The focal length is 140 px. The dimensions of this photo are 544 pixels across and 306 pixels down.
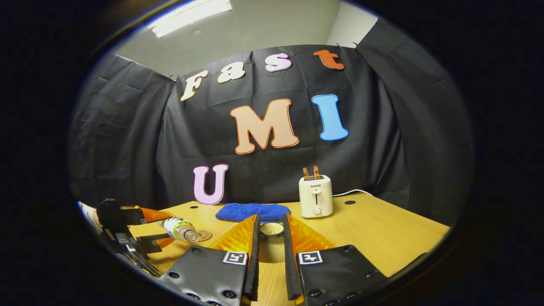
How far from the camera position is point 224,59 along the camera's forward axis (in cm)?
93.7

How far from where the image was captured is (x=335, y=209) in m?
0.516

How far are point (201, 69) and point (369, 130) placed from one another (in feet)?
5.111

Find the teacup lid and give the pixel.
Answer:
(272, 229)

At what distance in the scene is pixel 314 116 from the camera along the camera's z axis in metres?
0.722

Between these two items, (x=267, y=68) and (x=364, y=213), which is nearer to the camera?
(x=364, y=213)

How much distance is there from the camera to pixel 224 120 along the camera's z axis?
81.7 centimetres

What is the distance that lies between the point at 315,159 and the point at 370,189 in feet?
1.310

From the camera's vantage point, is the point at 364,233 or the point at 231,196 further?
the point at 231,196

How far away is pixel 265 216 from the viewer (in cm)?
49.6

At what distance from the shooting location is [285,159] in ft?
2.444

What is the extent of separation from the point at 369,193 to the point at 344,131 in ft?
1.393

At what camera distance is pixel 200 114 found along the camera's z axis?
0.864m

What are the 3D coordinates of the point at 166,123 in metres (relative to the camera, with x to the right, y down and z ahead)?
(-0.934, -0.335, 0.904)

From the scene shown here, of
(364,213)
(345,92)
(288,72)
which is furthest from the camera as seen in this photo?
(288,72)

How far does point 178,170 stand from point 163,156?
226 mm

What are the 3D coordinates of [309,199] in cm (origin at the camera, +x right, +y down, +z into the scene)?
(13.5, 18.0, 46.5)

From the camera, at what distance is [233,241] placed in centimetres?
8.4
